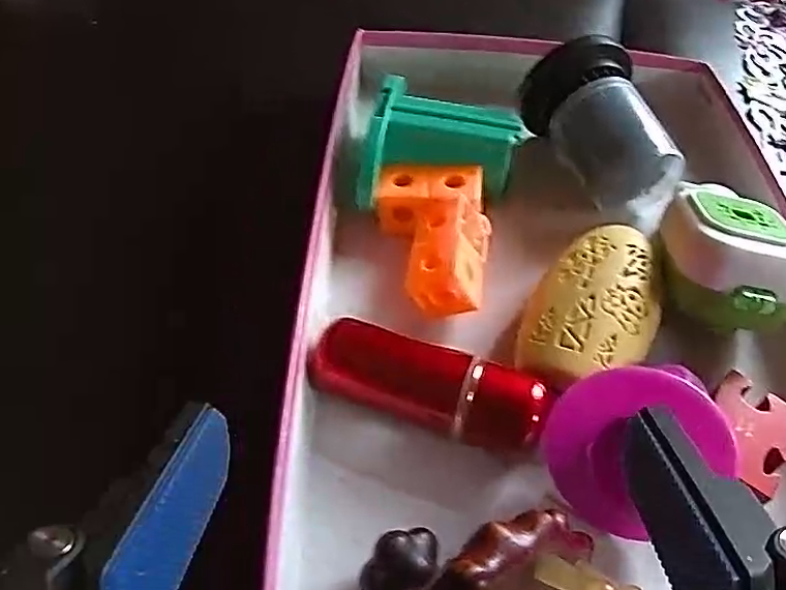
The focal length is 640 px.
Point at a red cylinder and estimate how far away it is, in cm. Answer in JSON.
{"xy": [429, 386], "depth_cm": 17.8}
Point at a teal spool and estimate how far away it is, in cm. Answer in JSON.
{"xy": [429, 143], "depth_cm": 24.5}
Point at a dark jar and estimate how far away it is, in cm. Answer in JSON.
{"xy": [610, 138], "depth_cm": 24.4}
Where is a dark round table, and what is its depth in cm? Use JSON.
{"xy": [16, 189], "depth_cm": 26.6}
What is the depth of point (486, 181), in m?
0.251
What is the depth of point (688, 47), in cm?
39.0
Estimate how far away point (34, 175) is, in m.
0.273
